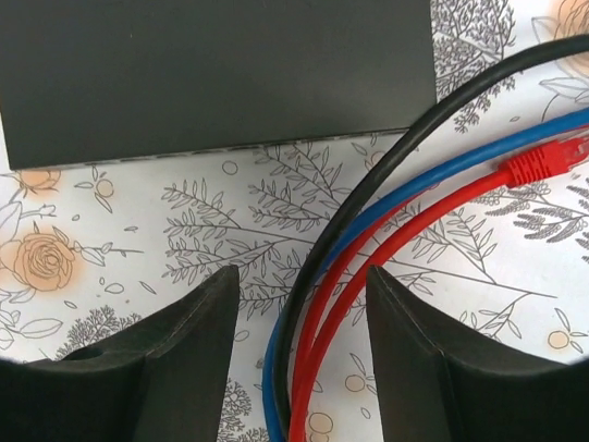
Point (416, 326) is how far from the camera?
9.0 centimetres

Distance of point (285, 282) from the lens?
18.3 centimetres

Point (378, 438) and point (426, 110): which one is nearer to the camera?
point (426, 110)

